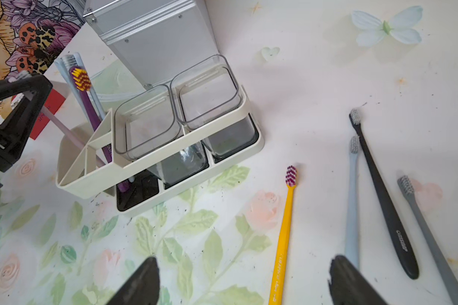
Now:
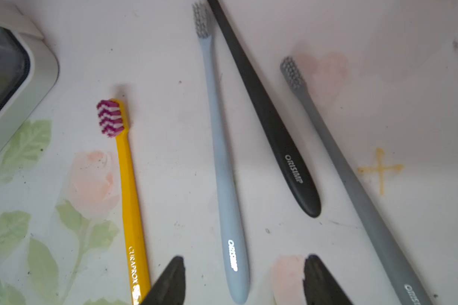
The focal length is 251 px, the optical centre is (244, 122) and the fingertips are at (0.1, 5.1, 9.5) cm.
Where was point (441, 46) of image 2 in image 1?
out of view
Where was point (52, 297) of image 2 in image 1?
[211, 273]
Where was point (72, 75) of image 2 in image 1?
[270, 150]
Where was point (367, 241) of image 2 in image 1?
out of view
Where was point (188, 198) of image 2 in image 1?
[323, 239]
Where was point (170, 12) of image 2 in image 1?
[333, 137]
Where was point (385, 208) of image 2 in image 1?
out of view
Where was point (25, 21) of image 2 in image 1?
[256, 119]
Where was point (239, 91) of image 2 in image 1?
[369, 186]
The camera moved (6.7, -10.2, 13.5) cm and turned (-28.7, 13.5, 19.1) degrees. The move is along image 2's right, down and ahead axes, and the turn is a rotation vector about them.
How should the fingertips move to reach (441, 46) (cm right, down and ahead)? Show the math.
In image 1: out of view, so can't triangulate
Depth by eye ≈ 15.2 cm
Right of the camera ≈ 12.0 cm
Down from the camera ≈ -4.3 cm
From the fingertips = (right, down, depth) − fingertips = (12.0, -4.3, 15.2) − (0.1, 5.1, 9.5) = (11.9, -9.4, 5.7) cm
Would the fingertips close on that exact spot? no
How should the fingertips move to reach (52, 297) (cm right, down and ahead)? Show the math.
In image 1: (211, 273)
Lens distortion: small
Without the rotation = (211, 273) rotated by (28.7, -13.5, -19.1) degrees = (185, 148)
Shift in y = 148 − 297 = -149 px
Pixels from centre = 148 − 122 = 26 px
Depth = (focal length × move down − pixels from centre × move ahead) ÷ shift = (251 × (-10.2) − 26 × 13.5) ÷ (-149) = (-2560.2 − 351) ÷ (-149) = -2911.2 ÷ (-149) = 19.5 cm
Right of the camera ≈ -14.9 cm
Down from the camera ≈ 12.7 cm
From the fingertips = (right, down, depth) − fingertips = (-14.9, 12.7, 19.5) − (0.1, 5.1, 9.5) = (-15.0, 7.6, 10.0) cm
Would the fingertips close on that exact spot? no
